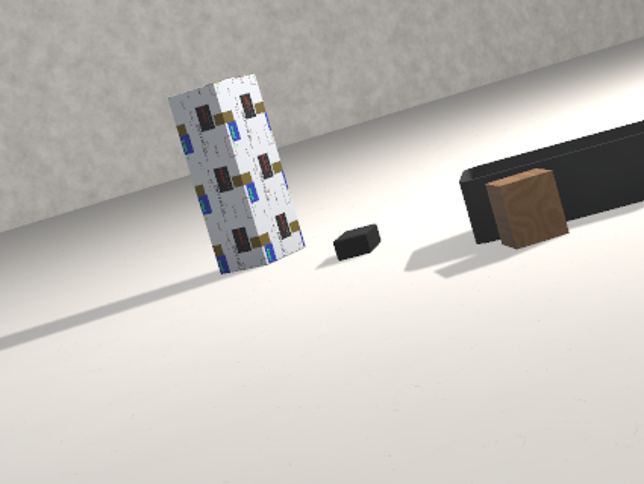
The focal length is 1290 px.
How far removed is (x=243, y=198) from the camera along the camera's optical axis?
1352 mm

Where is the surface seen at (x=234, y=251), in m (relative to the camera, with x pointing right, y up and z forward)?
(-0.093, -0.009, 1.376)

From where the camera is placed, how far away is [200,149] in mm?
1366

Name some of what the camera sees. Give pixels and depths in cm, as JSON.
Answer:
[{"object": "box", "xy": [237, 173], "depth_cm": 134.8}, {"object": "block", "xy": [356, 242], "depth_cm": 121.5}, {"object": "bin", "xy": [591, 172], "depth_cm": 104.1}]

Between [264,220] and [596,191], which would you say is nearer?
[596,191]

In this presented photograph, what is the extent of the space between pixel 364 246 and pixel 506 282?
1.183 ft

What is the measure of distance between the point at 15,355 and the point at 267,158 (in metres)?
0.34

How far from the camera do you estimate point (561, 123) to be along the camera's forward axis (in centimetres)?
210.9

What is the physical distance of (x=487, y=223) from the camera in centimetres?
106.1

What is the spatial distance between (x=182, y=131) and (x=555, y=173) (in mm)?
474

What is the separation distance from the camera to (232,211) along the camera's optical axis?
53.70 inches

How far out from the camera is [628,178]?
103.8cm

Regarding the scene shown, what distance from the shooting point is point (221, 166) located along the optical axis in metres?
1.36

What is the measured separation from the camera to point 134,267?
1769mm

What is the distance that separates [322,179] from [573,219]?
1.41 meters

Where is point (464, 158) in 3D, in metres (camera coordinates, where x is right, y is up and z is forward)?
(0.219, 0.128, 1.978)
